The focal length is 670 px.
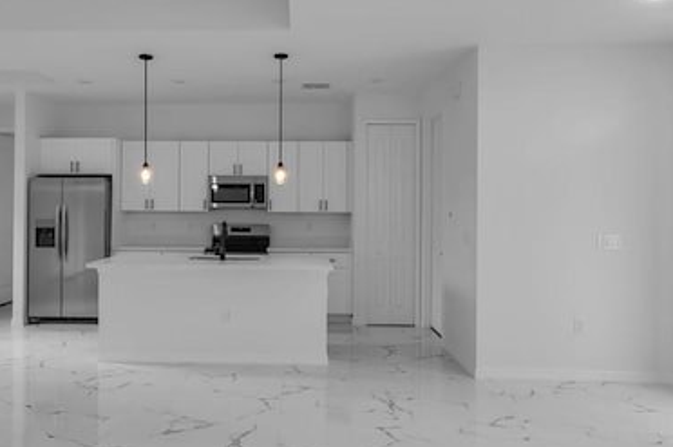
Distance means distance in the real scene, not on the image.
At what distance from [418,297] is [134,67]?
393 centimetres

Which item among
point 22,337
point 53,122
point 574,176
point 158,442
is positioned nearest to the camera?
point 158,442

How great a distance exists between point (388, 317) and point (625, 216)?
297 cm

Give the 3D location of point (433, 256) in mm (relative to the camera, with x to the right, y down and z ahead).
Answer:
(1039, 348, 7446)

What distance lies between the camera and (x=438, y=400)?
4802mm

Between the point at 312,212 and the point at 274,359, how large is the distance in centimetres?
254

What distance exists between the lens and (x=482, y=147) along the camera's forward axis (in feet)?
17.7

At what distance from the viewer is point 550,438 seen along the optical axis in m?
4.10

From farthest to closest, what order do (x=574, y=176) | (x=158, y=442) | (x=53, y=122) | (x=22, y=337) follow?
(x=53, y=122) > (x=22, y=337) > (x=574, y=176) > (x=158, y=442)

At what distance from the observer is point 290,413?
4395 millimetres

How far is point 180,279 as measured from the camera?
580 centimetres

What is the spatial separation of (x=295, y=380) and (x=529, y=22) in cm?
313

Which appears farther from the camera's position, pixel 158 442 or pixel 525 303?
pixel 525 303

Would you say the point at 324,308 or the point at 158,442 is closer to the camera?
the point at 158,442

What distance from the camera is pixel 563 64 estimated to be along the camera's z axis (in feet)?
17.7

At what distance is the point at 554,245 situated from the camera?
5.45 meters

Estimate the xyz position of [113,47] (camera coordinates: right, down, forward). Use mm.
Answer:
(-1810, -1421, 5187)

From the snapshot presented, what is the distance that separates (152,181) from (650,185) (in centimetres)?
517

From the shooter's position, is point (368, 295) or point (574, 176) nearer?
point (574, 176)

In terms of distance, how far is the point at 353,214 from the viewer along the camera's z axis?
763cm

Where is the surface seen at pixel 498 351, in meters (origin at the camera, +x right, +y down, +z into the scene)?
(1.27, 1.01, 5.49)

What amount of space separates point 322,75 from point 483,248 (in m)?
2.30

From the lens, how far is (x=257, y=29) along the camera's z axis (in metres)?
4.74
